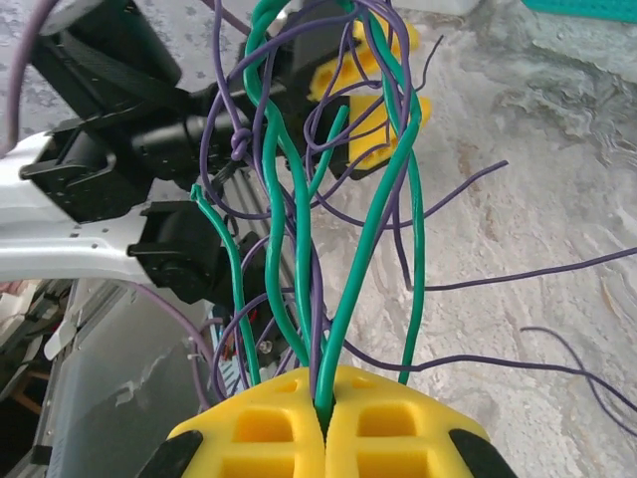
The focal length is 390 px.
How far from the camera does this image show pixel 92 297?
0.879 metres

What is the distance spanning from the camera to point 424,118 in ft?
0.837

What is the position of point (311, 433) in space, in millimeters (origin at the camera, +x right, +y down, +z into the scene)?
(-1, 31, 62)

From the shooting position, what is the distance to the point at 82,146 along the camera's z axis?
0.929ft

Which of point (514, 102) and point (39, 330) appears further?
point (39, 330)

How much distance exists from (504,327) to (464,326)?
0.028 m

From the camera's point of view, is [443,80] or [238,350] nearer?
[238,350]

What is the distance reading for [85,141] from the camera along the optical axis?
28.5 cm

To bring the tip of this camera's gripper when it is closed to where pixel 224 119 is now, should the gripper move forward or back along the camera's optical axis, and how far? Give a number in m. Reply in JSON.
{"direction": "forward", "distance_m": 0.150}

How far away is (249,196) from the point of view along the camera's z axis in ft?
2.011

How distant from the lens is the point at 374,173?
436mm

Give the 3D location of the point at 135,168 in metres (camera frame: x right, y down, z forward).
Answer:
(-0.135, -0.052, 0.284)

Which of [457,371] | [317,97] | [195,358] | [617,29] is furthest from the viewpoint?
[195,358]

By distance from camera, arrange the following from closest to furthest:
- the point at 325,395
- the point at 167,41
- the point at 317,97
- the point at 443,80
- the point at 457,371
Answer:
the point at 325,395
the point at 317,97
the point at 457,371
the point at 443,80
the point at 167,41

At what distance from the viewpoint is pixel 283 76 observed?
0.201m

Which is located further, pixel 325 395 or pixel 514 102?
pixel 514 102

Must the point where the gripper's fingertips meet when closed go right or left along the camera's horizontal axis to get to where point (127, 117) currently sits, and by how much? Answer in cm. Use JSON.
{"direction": "left", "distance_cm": 12.5}

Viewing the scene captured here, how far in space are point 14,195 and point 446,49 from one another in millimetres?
464

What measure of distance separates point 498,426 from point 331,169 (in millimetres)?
195

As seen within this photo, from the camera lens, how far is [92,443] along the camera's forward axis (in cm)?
55.3

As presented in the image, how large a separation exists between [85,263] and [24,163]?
4.34 inches

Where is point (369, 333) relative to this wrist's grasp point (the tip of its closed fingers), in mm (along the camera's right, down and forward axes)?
(42, 45, 241)

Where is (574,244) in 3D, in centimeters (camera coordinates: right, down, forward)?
(17.3, 0.3, 26.1)

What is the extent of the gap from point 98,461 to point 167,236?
0.377 meters

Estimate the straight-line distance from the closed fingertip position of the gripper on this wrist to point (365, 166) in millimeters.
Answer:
198

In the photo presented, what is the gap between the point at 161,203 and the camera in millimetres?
388

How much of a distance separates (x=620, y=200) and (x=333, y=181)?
0.287 m
